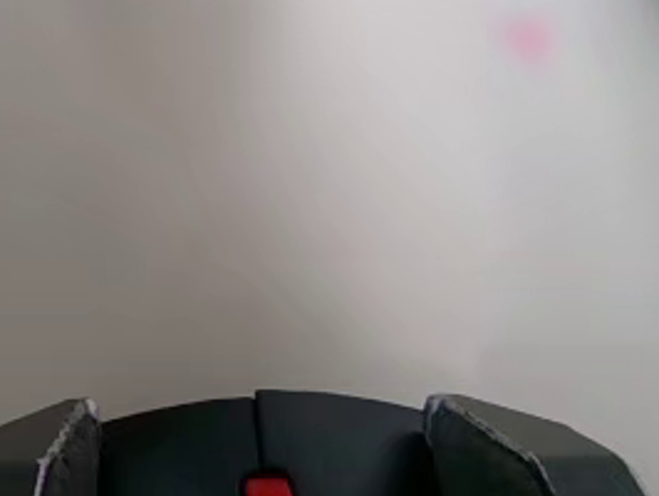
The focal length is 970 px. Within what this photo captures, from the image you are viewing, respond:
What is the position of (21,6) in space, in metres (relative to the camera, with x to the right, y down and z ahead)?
(-0.042, -0.033, 0.131)

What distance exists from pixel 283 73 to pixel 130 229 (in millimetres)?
30

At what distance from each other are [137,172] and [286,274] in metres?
0.023

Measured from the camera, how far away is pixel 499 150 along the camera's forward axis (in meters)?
0.135

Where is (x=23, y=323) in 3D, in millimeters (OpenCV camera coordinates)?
(-37, 9, 116)

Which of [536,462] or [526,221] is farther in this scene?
[526,221]

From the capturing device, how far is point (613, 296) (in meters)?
0.130

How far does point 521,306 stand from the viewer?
0.127 m

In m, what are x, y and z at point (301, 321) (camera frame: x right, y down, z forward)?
(-0.004, 0.009, 0.122)

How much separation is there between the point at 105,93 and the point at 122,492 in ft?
0.195

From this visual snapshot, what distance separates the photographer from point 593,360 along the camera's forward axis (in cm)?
12.6

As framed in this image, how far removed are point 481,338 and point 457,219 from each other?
1.6 centimetres

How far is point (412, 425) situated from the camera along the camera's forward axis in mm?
100

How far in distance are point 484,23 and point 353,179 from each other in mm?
30

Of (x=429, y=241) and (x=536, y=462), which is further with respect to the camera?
(x=429, y=241)

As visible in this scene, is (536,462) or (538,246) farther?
(538,246)

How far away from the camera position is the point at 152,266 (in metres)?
0.121

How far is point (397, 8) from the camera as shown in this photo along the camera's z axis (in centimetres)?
14.0

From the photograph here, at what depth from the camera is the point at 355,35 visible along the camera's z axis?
13.8cm

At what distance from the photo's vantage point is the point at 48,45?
0.130m

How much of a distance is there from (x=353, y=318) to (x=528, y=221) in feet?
0.088
